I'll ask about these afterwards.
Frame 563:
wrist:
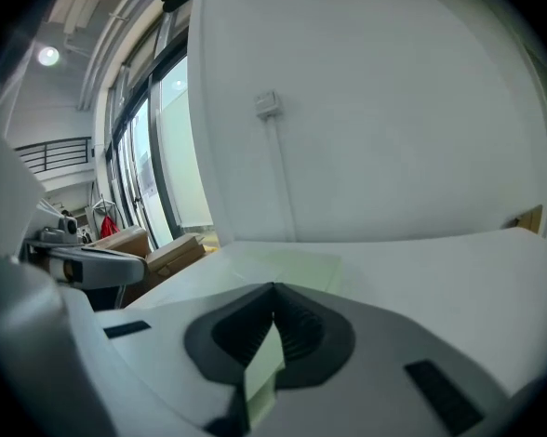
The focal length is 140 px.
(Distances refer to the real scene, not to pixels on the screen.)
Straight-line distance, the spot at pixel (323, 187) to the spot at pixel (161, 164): 160.1 centimeters.
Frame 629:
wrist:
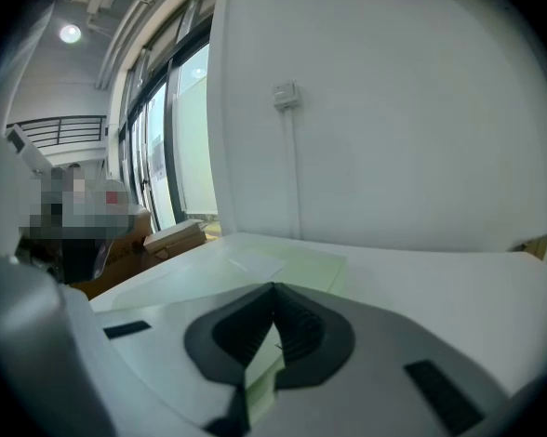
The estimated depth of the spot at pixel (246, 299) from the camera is 8.2 centimeters.
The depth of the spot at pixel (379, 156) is 32.6 centimeters.
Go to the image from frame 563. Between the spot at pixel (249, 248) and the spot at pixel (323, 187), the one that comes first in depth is the spot at pixel (323, 187).
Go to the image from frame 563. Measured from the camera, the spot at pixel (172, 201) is 127.6 centimeters away.
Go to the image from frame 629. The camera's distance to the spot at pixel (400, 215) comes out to 33.8 centimeters.
